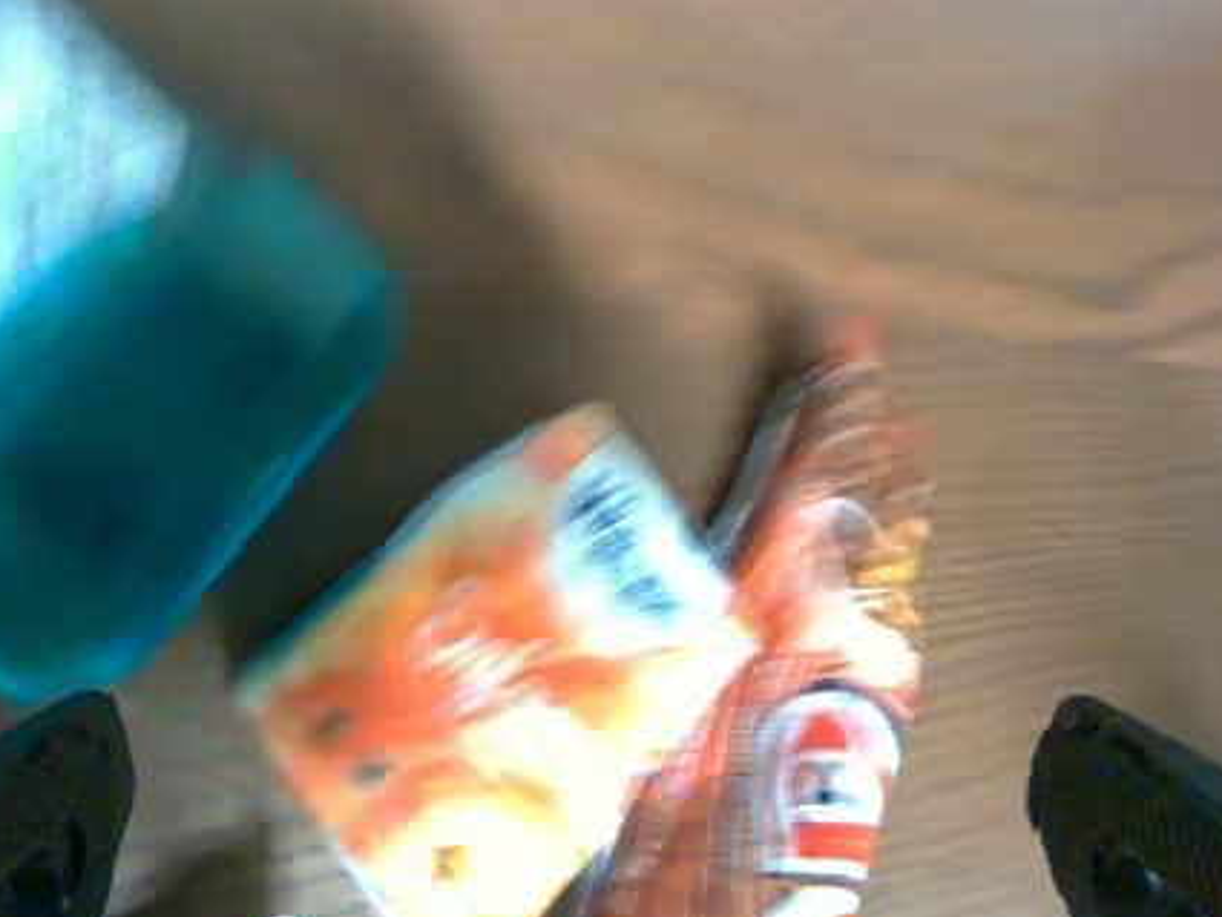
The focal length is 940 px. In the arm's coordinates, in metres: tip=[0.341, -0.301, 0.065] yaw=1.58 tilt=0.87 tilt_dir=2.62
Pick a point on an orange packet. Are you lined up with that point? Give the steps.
Orange packet: at (516, 662)
Going straight down, the gripper lands at: (418, 729)
Gap right in the image: about 0.014 m
Gap up in the image: about 0.009 m
Image right, in the arm's axes = (cos(yaw), sin(yaw)) = (cos(1.58), sin(1.58)) = (-0.009, 1.000)
Image up, in the arm's axes = (-sin(yaw), cos(yaw)) = (-1.000, -0.009)
Move = gap right * image right + gap up * image up = 0.014 * (-0.009, 1.000) + 0.009 * (-1.000, -0.009) = (-0.009, 0.014) m
Target = tip + move = (0.341, -0.301) + (-0.009, 0.014) = (0.332, -0.287) m
Distance to move = sqrt((-0.009)^2 + 0.014^2) = 0.017 m
Lined up (within 0.02 m)? 0.017 < 0.02, so yes
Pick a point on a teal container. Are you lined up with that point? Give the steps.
Teal container: at (84, 449)
Going straight down, the gripper lands at: (418, 729)
Gap right in the image: about -0.046 m
Gap up in the image: about 0.032 m
Image right, in the arm's axes = (cos(yaw), sin(yaw)) = (cos(1.58), sin(1.58)) = (-0.009, 1.000)
Image up, in the arm's axes = (-sin(yaw), cos(yaw)) = (-1.000, -0.009)
Move = gap right * image right + gap up * image up = -0.046 * (-0.009, 1.000) + 0.032 * (-1.000, -0.009) = (-0.032, -0.046) m
Target = tip + move = (0.341, -0.301) + (-0.032, -0.046) = (0.309, -0.347) m
Distance to move = sqrt((-0.032)^2 + (-0.046)^2) = 0.056 m
Lined up (within 0.02 m)? 0.056 >= 0.02, so no
